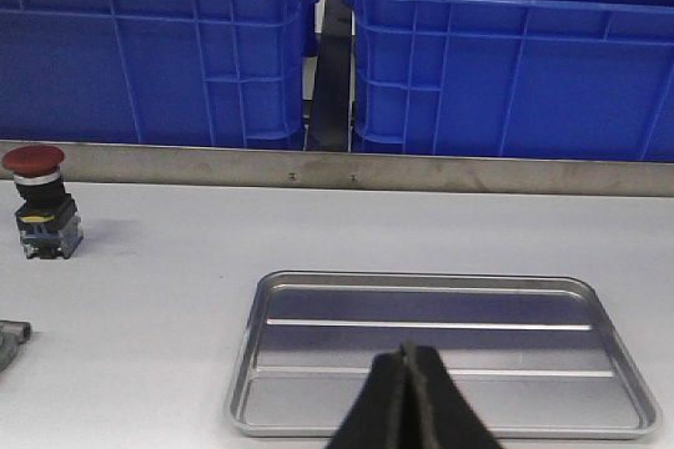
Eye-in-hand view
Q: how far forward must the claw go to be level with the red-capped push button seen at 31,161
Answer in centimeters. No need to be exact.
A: The forward offset of the red-capped push button seen at 31,161 from the gripper's fingertips along the approach axis is 31cm.
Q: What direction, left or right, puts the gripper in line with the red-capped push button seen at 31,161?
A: Compared with the jaws, the red-capped push button seen at 31,161 is off to the left.
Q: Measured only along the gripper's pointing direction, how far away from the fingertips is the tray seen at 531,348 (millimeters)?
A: In the gripper's forward direction, the gap from the tips to the tray seen at 531,348 measures 248mm.
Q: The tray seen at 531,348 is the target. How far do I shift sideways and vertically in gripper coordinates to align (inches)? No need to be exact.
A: To center the tray seen at 531,348 on the tool axis, the gripper moves 3in right and 6in down.
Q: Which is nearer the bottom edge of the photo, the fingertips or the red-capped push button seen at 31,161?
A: The fingertips are nearer the bottom of the photo than the red-capped push button seen at 31,161.
